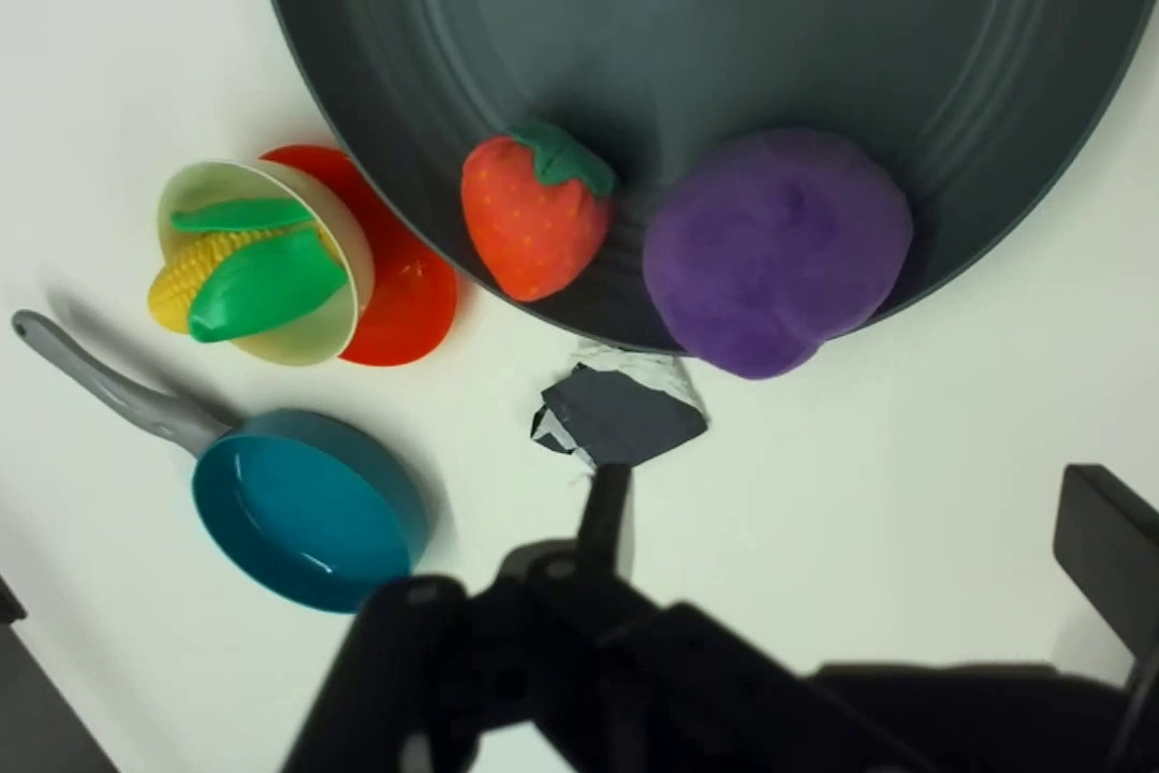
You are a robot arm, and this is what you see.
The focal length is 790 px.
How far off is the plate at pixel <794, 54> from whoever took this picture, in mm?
Looks like 252 millimetres.
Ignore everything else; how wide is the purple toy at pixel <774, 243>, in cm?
I'd estimate 7.9 centimetres.
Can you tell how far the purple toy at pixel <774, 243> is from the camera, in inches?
I'd say 8.7 inches.
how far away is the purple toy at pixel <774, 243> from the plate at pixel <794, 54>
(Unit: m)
Straight line: 0.073 metres.
